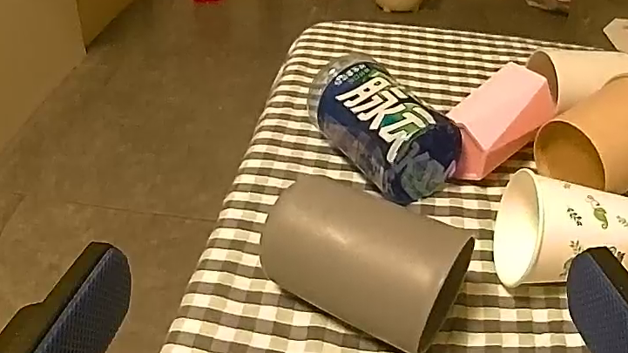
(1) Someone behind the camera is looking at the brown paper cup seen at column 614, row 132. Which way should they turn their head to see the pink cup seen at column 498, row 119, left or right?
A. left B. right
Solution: A.
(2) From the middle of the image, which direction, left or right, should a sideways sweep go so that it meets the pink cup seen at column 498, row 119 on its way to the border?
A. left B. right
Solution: B.
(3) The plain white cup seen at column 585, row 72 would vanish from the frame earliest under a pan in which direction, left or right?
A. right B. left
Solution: B.
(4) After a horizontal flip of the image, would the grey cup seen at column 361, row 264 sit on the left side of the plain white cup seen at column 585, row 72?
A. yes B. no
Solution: B.
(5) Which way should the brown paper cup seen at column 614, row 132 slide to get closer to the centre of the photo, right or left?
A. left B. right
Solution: A.
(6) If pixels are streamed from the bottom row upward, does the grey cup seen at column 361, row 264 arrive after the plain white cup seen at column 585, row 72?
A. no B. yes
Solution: A.
